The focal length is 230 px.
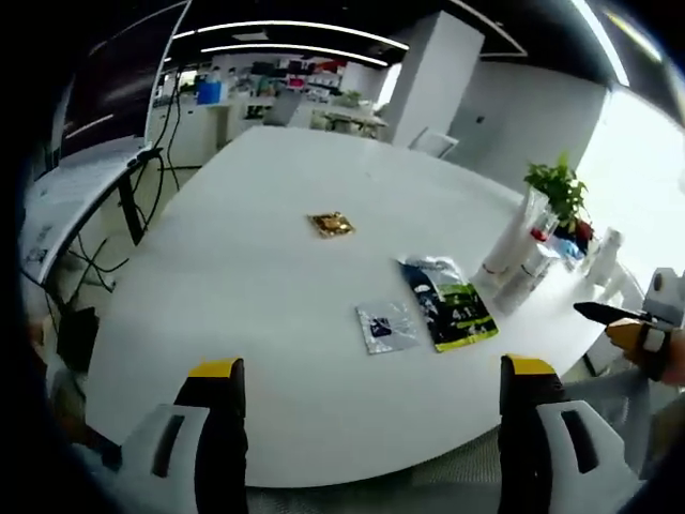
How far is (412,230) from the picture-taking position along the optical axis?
42.7 centimetres

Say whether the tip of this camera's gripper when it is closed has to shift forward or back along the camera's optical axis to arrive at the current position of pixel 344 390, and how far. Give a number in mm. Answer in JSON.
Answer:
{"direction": "forward", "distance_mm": 59}

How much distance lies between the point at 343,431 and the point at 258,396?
78 millimetres

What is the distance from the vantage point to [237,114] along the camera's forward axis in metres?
2.031

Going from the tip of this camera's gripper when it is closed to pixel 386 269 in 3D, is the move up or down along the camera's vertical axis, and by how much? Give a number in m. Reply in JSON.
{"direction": "up", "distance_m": 0.041}

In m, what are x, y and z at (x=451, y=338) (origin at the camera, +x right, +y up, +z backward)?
(0.105, -0.094, -0.256)

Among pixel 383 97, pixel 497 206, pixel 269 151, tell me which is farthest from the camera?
pixel 383 97

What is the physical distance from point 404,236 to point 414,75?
8.700 ft

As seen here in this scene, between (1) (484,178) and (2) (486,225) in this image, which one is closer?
(2) (486,225)

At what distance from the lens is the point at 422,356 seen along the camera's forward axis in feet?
0.758

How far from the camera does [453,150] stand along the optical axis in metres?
2.980

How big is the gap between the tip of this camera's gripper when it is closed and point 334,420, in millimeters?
94

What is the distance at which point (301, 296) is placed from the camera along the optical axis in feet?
0.817

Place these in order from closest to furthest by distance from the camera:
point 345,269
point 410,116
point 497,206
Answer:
point 345,269, point 497,206, point 410,116

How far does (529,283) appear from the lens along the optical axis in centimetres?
27.5

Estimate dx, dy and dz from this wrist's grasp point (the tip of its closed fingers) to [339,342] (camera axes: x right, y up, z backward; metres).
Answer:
(-0.024, -0.030, -0.096)

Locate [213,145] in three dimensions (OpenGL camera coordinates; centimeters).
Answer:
(-176.8, 136.9, -192.5)

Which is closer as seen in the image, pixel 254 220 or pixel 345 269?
pixel 345 269

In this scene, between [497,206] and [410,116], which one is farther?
[410,116]

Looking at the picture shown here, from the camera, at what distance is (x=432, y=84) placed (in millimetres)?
1973

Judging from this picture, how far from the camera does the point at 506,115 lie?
2040mm

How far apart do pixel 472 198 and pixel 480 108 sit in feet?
9.304

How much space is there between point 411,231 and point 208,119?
2552 millimetres

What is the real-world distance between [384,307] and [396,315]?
0.017m

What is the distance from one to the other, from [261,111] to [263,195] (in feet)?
16.379

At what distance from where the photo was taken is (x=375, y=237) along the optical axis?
37.3 cm

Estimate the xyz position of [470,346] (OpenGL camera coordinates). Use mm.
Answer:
(134, -107, -255)
